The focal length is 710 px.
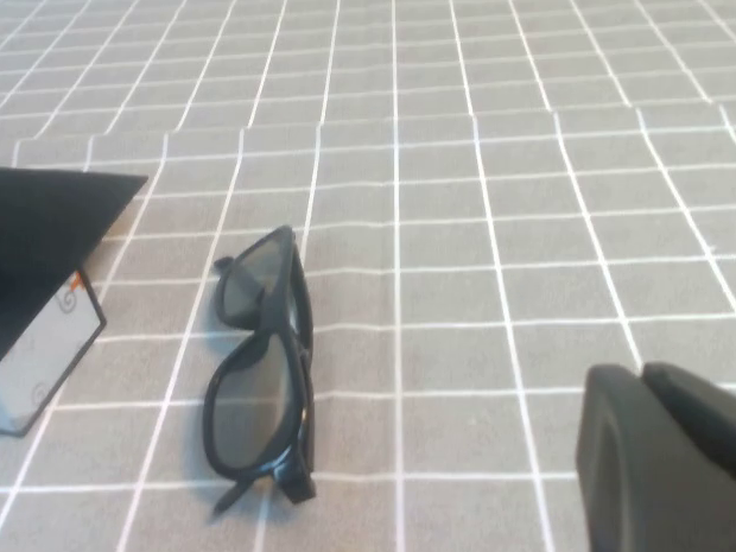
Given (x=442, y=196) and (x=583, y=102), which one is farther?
(x=583, y=102)

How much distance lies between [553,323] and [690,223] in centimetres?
10.4

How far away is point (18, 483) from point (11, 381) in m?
0.039

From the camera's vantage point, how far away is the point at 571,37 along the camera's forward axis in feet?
1.797

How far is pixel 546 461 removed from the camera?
0.263m

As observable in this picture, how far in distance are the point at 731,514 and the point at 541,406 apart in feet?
0.710

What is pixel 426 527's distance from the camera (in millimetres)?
246

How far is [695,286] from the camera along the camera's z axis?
1.082 feet

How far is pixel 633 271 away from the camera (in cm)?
34.0

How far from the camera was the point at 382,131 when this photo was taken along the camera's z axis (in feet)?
1.508

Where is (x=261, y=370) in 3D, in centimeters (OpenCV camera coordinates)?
(-4.5, 4.0, 30.2)

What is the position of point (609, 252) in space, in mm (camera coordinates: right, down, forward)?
(118, -12, 352)

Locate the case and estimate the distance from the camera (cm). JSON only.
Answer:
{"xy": [42, 286], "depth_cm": 29.7}

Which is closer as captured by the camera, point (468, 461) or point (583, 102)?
point (468, 461)

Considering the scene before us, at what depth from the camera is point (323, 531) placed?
0.812ft

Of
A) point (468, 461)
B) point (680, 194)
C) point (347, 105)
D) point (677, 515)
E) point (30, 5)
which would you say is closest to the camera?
point (677, 515)

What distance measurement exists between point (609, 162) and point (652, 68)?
129mm

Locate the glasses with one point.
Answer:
[264, 362]

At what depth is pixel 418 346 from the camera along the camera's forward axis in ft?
1.022
